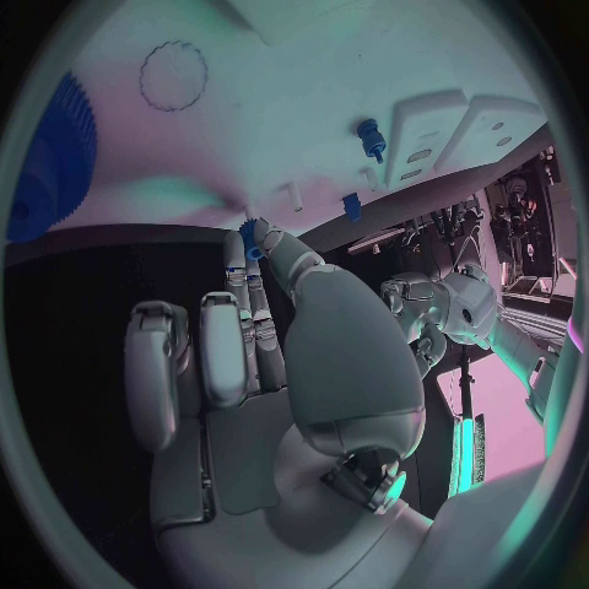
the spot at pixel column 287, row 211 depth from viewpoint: 17.3 cm
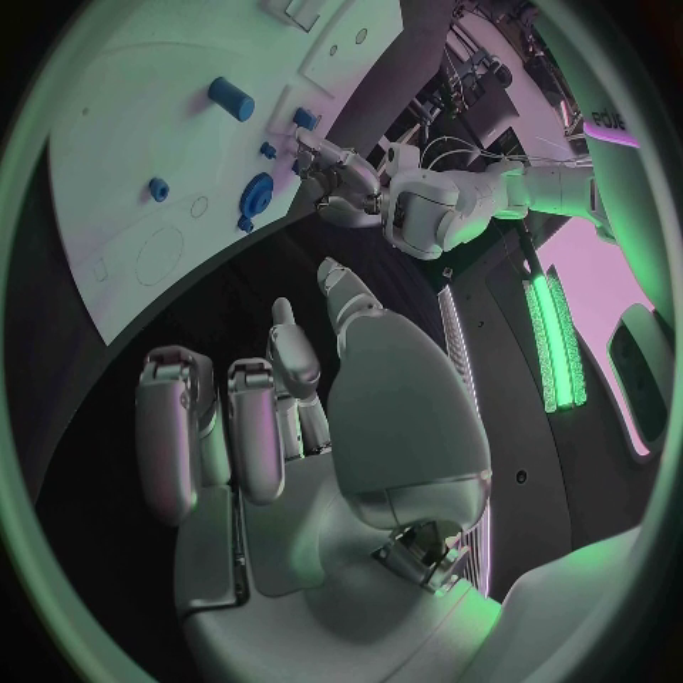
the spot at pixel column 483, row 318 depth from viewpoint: 166.7 cm
